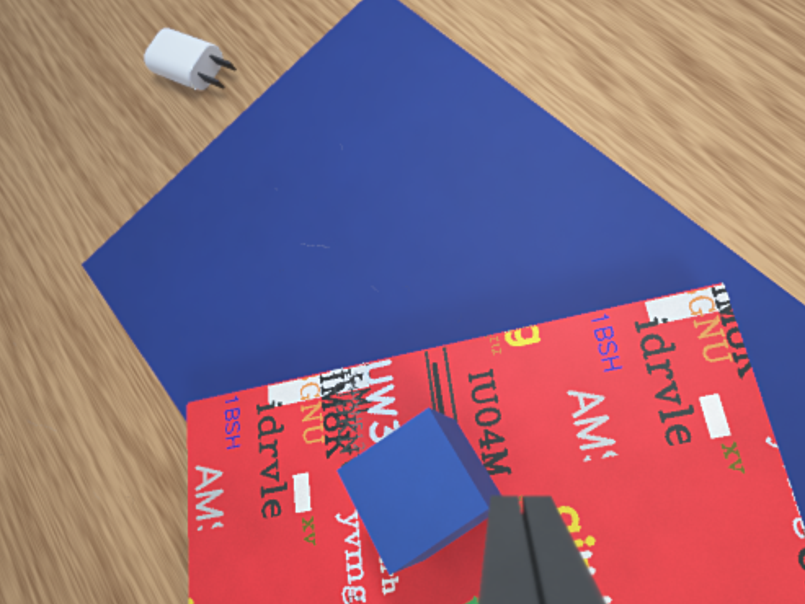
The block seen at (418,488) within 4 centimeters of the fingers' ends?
No.
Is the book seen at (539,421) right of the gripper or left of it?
Easy: right.
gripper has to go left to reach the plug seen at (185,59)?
Yes.
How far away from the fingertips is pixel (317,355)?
About 18.0 centimeters from pixel (317,355).
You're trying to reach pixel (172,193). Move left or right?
Confirmed: left.
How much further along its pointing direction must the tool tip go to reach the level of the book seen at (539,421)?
9.7 centimeters.
